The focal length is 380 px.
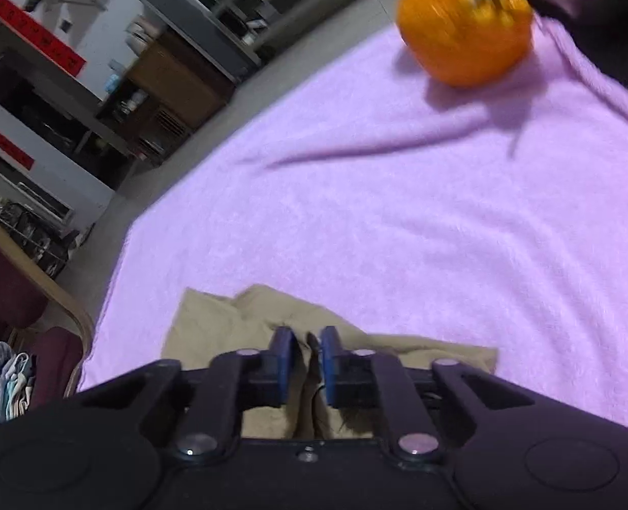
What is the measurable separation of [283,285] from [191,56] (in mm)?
2205

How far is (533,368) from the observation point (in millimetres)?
130

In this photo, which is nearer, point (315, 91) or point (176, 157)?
point (315, 91)

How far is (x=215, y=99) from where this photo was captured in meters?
2.092

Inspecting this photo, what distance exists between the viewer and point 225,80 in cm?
213.7

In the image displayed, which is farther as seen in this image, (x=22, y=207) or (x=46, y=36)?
(x=22, y=207)

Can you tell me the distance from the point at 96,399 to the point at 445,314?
15.2 cm

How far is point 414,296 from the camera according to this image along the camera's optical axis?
18.9cm

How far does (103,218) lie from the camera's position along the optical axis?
3087mm

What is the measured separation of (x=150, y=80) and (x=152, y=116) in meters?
0.291

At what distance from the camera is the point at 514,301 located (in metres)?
0.150

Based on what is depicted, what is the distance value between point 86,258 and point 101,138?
1.690 metres

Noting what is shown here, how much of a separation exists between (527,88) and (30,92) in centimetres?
460.2

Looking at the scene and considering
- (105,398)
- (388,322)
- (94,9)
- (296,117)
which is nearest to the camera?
(105,398)

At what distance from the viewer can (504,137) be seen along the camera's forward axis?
0.644 feet

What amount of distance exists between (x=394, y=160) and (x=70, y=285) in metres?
3.317

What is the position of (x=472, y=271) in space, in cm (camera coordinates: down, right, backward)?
(0.8, 7.7, -17.3)

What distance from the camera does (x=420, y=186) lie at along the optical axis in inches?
8.82

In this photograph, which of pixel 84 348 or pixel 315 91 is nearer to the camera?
pixel 315 91

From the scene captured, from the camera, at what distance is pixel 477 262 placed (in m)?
0.173

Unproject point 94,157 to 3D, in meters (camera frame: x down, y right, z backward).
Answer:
(-1.157, -2.613, -3.839)

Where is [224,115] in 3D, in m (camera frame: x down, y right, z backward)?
(-0.804, -0.515, -2.034)

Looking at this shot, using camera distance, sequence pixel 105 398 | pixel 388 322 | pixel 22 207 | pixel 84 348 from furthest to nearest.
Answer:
pixel 22 207, pixel 84 348, pixel 388 322, pixel 105 398
